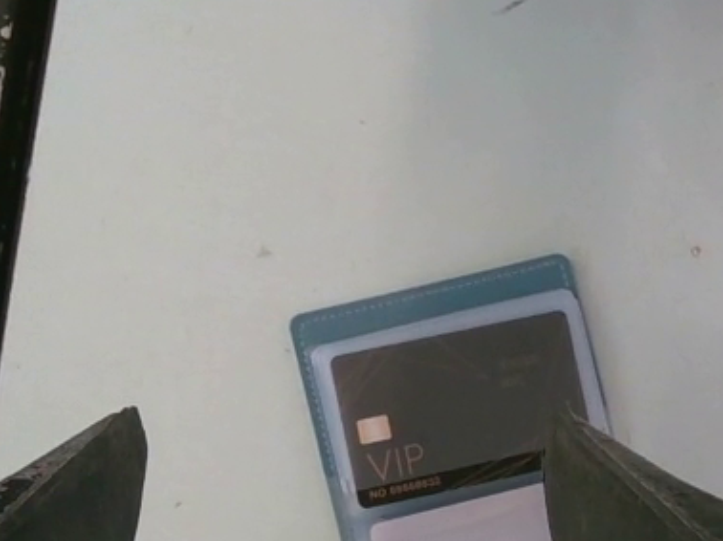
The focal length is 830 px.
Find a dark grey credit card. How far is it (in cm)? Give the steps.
Position in the image: (452, 400)
Opposite edges: (345, 433), (581, 382)
Apparent span = sqrt((581 - 345)^2 + (433 - 382)^2) = 241 px
Actual span ≈ 8.5 cm
Depth = focal length * actual span / apparent span = 830 * 8.5 / 241 = 29.3 cm
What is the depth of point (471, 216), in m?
0.306
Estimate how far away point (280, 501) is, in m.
0.293
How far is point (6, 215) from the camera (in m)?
0.296
